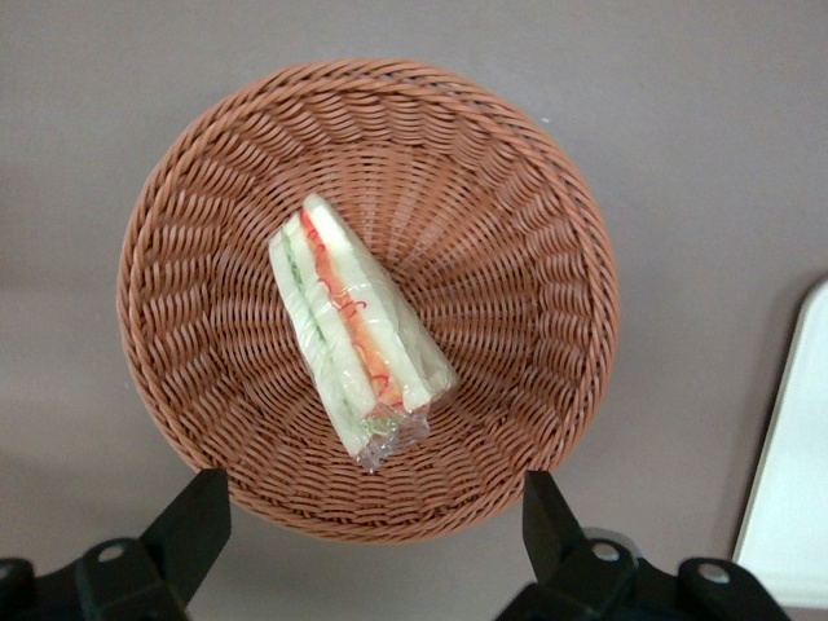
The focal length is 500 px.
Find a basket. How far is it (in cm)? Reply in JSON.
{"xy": [518, 258], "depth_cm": 32.0}
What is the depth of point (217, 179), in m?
0.292
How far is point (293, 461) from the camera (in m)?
0.349
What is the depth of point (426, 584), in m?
0.404
